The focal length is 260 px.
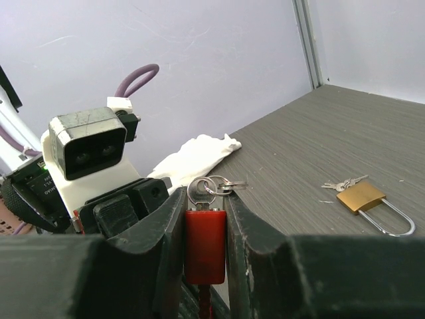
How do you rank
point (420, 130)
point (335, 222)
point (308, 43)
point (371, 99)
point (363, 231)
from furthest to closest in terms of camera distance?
point (308, 43), point (371, 99), point (420, 130), point (335, 222), point (363, 231)

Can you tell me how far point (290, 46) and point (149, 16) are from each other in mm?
445

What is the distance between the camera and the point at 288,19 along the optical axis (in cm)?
79.5

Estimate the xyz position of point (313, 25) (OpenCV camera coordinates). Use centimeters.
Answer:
(32.2, -42.3, 79.9)

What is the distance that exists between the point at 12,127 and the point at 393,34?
2.428 ft

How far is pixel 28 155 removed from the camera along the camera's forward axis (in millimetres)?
301

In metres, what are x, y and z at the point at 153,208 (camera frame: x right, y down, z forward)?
(-0.038, 0.032, 0.181)

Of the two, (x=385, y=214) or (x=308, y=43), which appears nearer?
(x=385, y=214)

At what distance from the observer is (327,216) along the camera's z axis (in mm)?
432

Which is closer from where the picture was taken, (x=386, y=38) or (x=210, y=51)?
(x=386, y=38)

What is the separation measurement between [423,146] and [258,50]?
1.717 ft

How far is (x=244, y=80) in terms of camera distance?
836 mm

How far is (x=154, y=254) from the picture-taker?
0.061 metres

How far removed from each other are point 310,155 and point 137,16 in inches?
22.38

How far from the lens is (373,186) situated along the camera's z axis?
1.455 feet

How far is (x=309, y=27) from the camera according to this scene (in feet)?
2.631

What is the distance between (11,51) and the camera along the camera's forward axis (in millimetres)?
641
